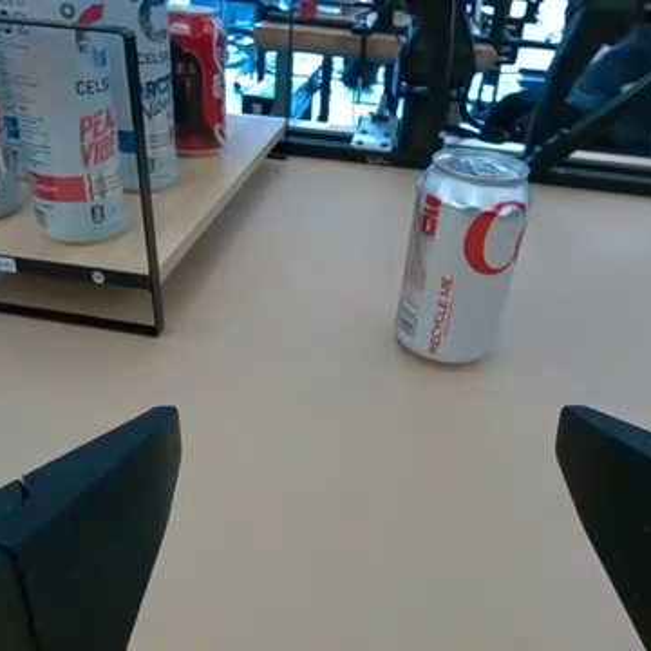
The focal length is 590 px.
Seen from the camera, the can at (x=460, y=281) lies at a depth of 0.352 meters.
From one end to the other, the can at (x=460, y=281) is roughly 0.138 meters.
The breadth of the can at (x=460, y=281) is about 0.066 meters.
